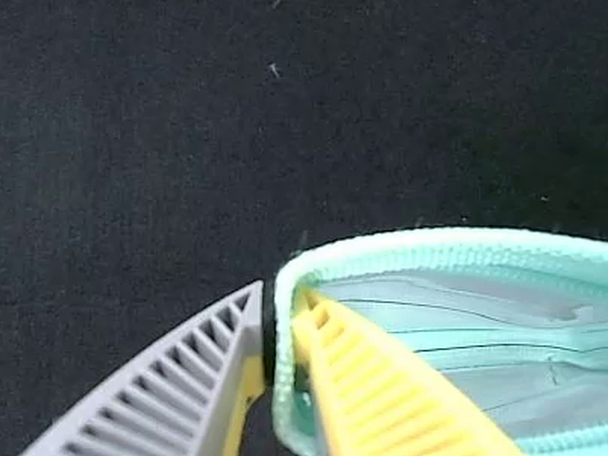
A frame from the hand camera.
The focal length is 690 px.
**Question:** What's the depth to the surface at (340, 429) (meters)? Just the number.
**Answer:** 0.094

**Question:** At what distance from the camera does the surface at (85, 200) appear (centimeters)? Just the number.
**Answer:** 29.7

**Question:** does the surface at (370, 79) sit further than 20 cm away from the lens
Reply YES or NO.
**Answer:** YES

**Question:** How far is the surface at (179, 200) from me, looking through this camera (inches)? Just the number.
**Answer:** 11.6

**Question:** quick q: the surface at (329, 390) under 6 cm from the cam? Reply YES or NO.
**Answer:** NO

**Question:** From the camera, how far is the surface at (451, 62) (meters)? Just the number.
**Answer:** 0.300

